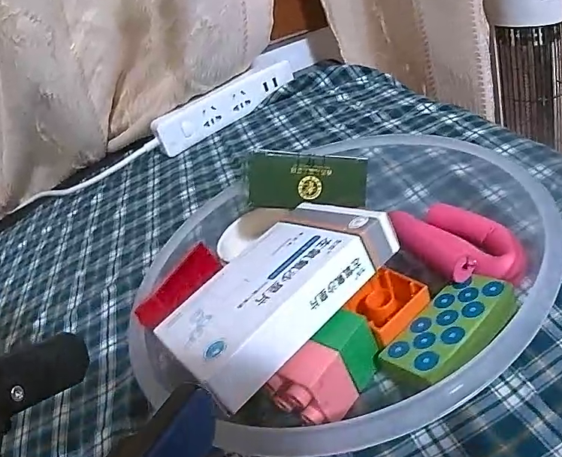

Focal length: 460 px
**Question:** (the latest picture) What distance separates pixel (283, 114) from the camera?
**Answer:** Somewhere near 50.1 cm.

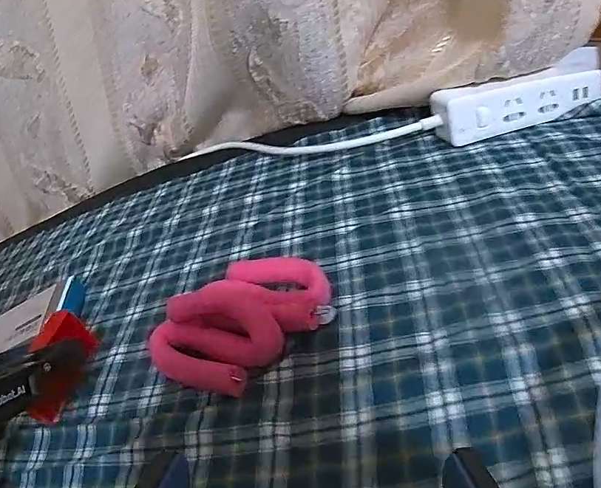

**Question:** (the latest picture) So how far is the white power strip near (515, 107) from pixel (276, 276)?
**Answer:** roughly 26.6 cm

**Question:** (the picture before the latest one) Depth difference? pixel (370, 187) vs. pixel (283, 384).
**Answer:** 14.5 cm.

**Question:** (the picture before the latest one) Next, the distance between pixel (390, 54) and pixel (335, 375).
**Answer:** Somewhere around 56.8 cm.

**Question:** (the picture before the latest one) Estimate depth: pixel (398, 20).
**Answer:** Approximately 58.2 cm.

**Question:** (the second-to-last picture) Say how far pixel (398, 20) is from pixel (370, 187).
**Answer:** Straight line: 38.0 cm.

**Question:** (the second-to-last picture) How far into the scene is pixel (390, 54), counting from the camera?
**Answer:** I'd estimate 62.9 cm.

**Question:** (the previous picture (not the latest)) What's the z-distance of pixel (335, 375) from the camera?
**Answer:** Approximately 17.2 cm.

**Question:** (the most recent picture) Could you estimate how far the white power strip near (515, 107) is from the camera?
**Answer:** I'd estimate 35.9 cm.

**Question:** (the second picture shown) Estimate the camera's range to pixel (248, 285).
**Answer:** Somewhere near 25.7 cm.

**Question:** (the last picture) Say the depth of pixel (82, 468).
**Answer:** 20.2 cm, roughly.

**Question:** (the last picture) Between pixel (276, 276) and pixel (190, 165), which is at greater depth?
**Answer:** Pixel (190, 165) is further away.

